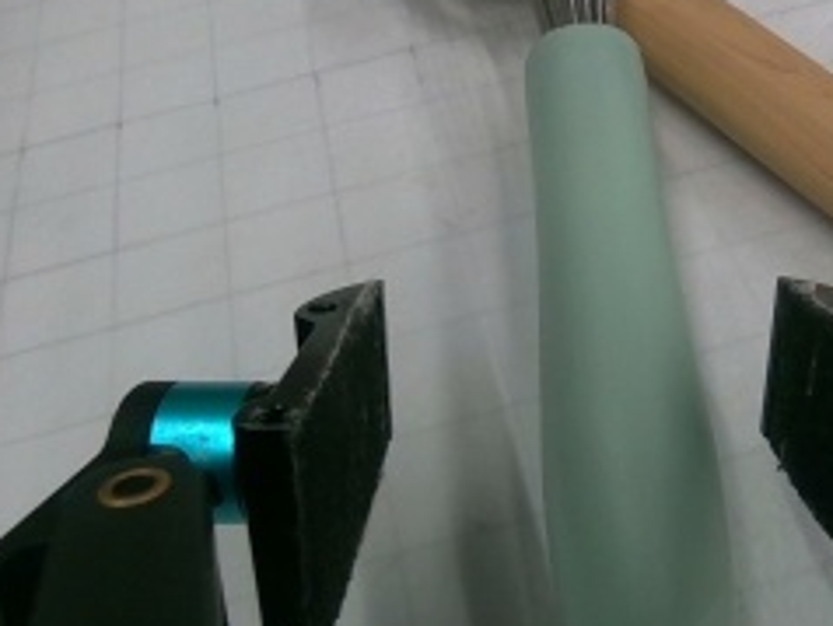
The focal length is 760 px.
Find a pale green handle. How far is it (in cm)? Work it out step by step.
Position in the image: (631, 477)
Edge pixels: (545, 387), (695, 370)
Apparent span = sqrt((695 - 545)^2 + (387 - 370)^2) = 151 px
True span: about 1.8 cm
Depth = focal length * true span / apparent span = 760 * 1.8 / 151 = 9.1 cm
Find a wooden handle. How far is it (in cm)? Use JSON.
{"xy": [827, 141], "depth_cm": 13.4}
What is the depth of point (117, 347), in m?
0.15
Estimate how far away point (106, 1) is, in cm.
20.8
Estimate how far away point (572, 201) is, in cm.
10.3
